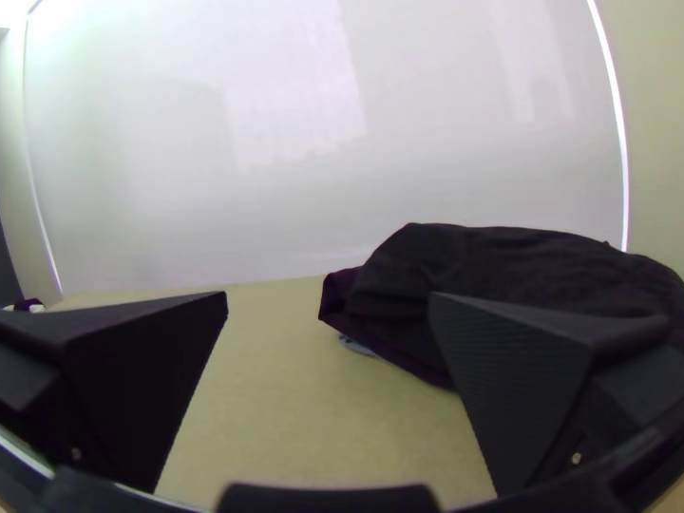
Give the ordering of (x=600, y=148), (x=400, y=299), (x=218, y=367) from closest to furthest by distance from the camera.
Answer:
(x=400, y=299) → (x=218, y=367) → (x=600, y=148)

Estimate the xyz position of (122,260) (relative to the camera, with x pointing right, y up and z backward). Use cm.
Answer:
(-66.0, -3.2, -82.5)

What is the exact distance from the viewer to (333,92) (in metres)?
0.60

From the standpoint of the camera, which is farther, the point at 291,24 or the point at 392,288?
the point at 291,24

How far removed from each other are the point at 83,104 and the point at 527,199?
49.09 inches

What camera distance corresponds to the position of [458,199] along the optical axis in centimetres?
62.9

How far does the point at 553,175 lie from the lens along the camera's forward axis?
0.58 m

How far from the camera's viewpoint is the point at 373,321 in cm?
32.5

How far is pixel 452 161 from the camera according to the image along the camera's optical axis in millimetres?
608

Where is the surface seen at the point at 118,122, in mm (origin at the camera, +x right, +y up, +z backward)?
(-620, 354, -690)

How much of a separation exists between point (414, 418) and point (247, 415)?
151mm

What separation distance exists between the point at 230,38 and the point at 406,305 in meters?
0.68

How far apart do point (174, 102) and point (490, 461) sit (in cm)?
84.9

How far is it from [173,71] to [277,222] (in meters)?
0.47

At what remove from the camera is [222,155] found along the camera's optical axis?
0.68 meters

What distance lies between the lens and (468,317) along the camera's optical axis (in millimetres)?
82

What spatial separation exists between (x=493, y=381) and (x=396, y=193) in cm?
60.1

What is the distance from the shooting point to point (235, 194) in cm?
70.2

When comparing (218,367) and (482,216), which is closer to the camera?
(218,367)

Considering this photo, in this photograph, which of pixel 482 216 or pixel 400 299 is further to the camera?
pixel 482 216

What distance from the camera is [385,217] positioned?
2.176ft

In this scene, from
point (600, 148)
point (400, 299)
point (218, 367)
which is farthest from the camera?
point (600, 148)

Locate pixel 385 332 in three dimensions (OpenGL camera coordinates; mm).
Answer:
(43, -75, -316)
